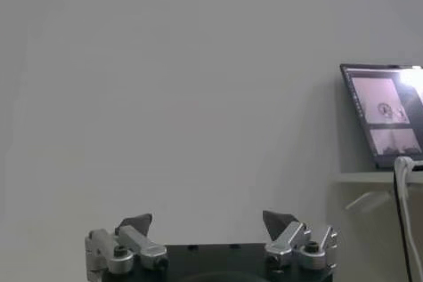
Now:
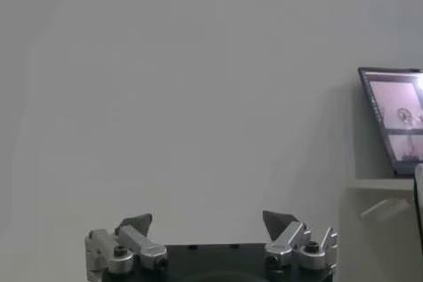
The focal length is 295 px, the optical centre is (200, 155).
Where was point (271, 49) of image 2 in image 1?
[254, 47]
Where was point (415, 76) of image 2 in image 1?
[395, 72]
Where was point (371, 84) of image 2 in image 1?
[353, 80]
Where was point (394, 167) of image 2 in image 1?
[376, 161]
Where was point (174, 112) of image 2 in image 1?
[160, 112]
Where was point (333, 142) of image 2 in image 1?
[317, 138]
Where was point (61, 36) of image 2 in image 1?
[43, 38]
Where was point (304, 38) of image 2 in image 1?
[286, 36]
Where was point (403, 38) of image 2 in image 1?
[383, 35]
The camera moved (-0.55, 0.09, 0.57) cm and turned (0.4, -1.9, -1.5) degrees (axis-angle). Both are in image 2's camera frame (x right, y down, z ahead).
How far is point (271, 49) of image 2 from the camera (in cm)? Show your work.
In image 1: (254, 47)
Lens distortion: small
Without the rotation = (254, 47) rotated by (-0.4, 1.9, 1.5) degrees = (267, 50)
Disparity in x = 267 − 271 = -4 px, too small to triangulate
Depth ≈ 61.5 cm
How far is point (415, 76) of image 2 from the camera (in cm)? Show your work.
In image 1: (395, 72)
Lens distortion: small
Without the rotation = (395, 72) rotated by (-0.4, 1.9, 1.5) degrees = (411, 78)
Disparity in x = 411 − 415 = -4 px, too small to triangulate
Depth ≈ 64.0 cm
